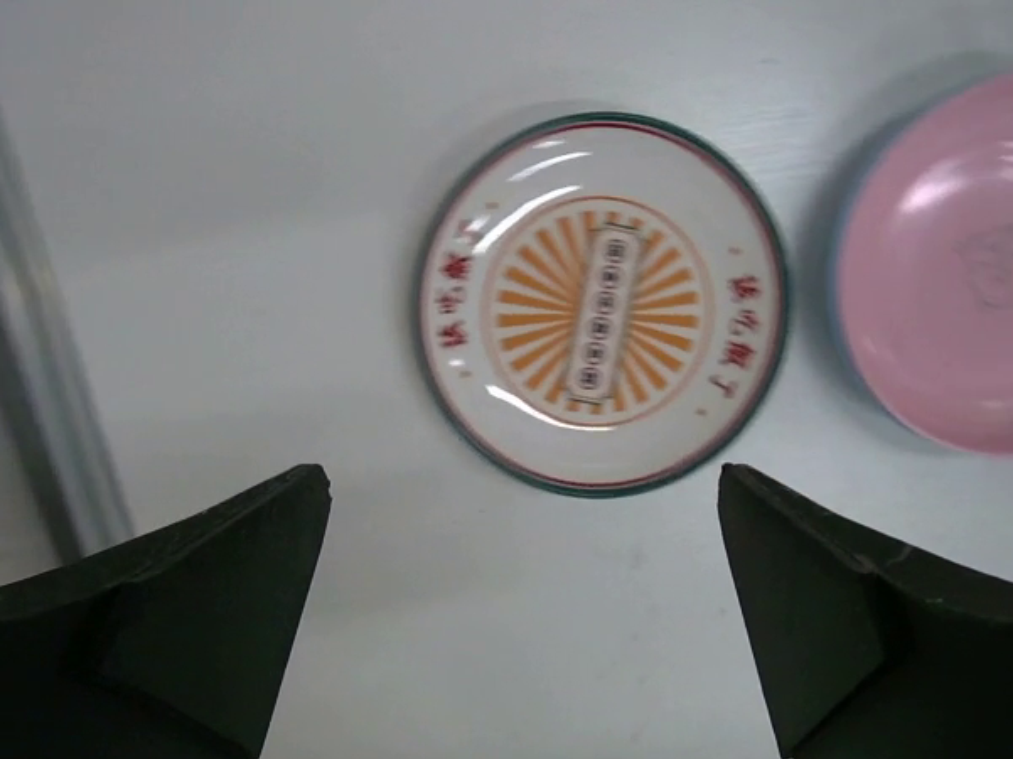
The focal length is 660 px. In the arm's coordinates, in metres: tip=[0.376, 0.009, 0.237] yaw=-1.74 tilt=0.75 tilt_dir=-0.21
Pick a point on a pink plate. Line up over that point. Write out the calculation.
Pink plate: at (956, 272)
Going straight down, the gripper lands at: (521, 383)
Gap right in the picture ≈ 0.241 m
Gap up in the picture ≈ 0.058 m
Picture right, in the arm's axes = (cos(yaw), sin(yaw)) = (cos(-1.74), sin(-1.74)) = (-0.168, -0.986)
Picture up, in the arm's axes = (-sin(yaw), cos(yaw)) = (0.986, -0.168)
Move = gap right × picture right + gap up × picture up = 0.241 × (-0.168, -0.986) + 0.058 × (0.986, -0.168) = (0.017, -0.247) m
Target = tip + move = (0.376, 0.009) + (0.017, -0.247) = (0.393, -0.238) m
Distance to move = √(0.017² + (-0.247)²) = 0.248 m
Lined up to begin with (within 0.02 m)? 0.248 ≥ 0.02, so no
